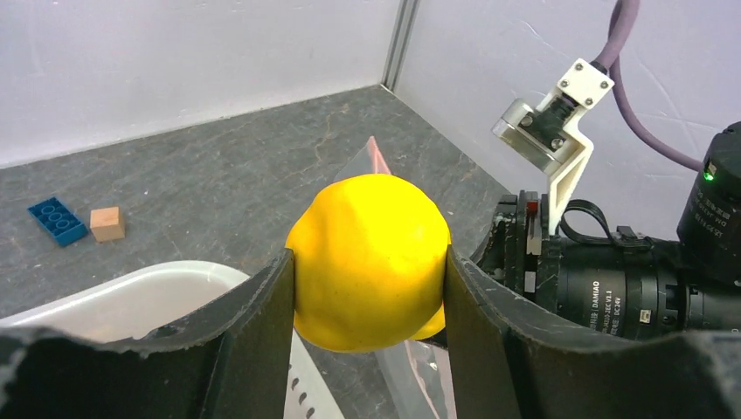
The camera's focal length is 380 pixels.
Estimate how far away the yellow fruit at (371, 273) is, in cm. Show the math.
Physical size ≈ 6.4 cm
Edge pixels: (361, 176), (379, 348)
Size in the image = √((379 - 361)² + (348 - 176)²) = 173 px
Depth = focal length × physical size / size in the image = 380 × 6.4 / 173 = 14.1 cm
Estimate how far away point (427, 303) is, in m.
0.131
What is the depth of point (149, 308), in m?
0.323
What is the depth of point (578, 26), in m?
0.559
